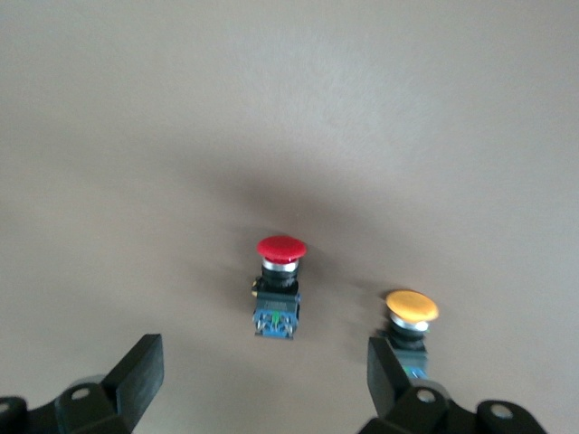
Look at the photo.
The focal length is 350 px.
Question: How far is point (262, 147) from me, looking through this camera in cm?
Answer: approx. 27.9 cm

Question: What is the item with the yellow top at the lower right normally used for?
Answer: Pressing to switch or control equipment

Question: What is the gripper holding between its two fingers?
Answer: Nothing, the fingers are open

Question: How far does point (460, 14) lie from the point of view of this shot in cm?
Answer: approx. 24.9 cm

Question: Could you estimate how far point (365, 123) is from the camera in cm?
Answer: approx. 27.0 cm

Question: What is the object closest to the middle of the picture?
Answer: It is a push button with a red mushroom-shaped head.

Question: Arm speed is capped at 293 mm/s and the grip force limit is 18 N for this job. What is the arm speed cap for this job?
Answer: 293 mm/s

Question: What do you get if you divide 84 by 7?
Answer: Dividing 84 by 7 gives 12.

